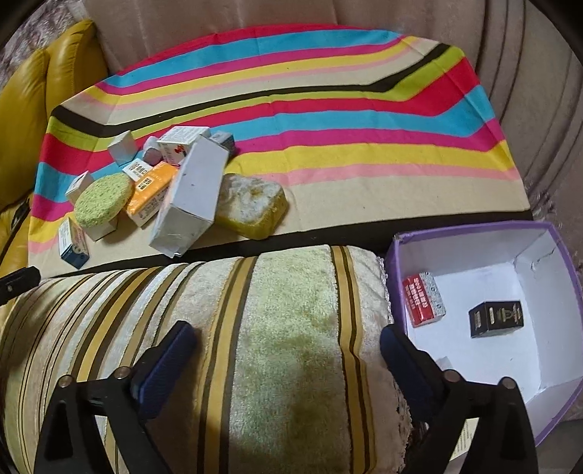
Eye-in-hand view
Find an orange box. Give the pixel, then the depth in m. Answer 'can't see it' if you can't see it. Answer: (151, 193), 0.212 m
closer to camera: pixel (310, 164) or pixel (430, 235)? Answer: Pixel (430, 235), I think.
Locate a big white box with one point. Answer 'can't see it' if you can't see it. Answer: (193, 195)
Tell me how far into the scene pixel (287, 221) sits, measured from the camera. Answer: It's 0.210 m away.
